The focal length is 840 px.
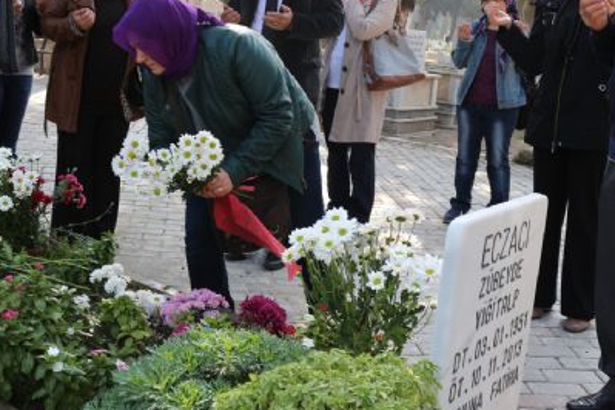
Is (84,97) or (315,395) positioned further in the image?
(84,97)

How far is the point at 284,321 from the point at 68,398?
790 millimetres

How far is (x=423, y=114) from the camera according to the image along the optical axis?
44.3ft

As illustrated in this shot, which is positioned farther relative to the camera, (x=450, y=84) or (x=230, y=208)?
(x=450, y=84)

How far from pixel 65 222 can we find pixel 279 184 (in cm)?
159

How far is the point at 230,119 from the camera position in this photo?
3.35m

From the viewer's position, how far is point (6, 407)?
265 cm

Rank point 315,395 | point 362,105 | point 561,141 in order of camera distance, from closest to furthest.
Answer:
1. point 315,395
2. point 561,141
3. point 362,105

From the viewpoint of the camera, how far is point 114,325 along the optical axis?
3.07 meters

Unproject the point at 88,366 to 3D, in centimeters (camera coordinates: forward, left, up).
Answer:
(266, 69, -51)

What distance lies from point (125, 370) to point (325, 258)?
0.64m

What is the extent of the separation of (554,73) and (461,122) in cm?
265

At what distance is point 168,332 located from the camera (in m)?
3.21

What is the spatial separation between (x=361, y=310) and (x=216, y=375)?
477 mm

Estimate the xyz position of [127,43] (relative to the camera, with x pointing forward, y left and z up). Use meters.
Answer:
(3.19, 0.70, 0.62)

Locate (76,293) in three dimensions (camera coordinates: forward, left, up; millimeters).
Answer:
(3328, 923, -355)

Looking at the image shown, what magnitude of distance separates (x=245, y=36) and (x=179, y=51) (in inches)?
10.8

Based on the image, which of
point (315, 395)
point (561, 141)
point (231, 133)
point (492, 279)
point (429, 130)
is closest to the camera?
point (315, 395)

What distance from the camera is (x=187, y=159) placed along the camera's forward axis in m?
3.00

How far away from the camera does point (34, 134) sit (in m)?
10.0

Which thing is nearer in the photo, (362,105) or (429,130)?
(362,105)

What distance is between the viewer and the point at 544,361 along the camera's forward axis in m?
4.24

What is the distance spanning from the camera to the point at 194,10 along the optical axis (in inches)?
129
